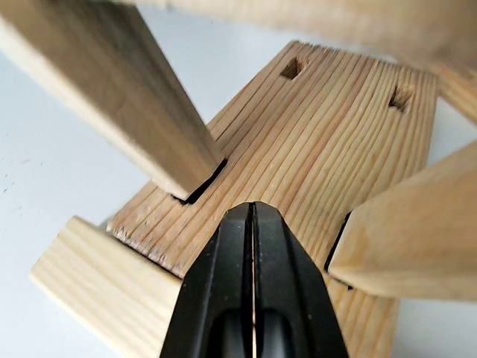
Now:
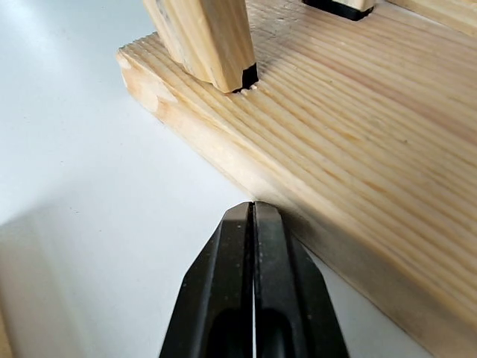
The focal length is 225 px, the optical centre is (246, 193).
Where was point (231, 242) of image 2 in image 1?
on the gripper
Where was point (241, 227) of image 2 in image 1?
on the gripper
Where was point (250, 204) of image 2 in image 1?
on the gripper
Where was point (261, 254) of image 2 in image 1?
on the gripper
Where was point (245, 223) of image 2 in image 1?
on the gripper
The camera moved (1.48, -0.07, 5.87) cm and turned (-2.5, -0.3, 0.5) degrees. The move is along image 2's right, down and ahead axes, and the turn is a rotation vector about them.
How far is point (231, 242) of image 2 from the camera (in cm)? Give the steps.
Same point in image 1: it moves with the camera, so can't triangulate
Estimated depth ≈ 6.8 cm
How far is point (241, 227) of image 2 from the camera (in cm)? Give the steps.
Same point in image 1: it moves with the camera, so can't triangulate
Estimated depth ≈ 7.3 cm
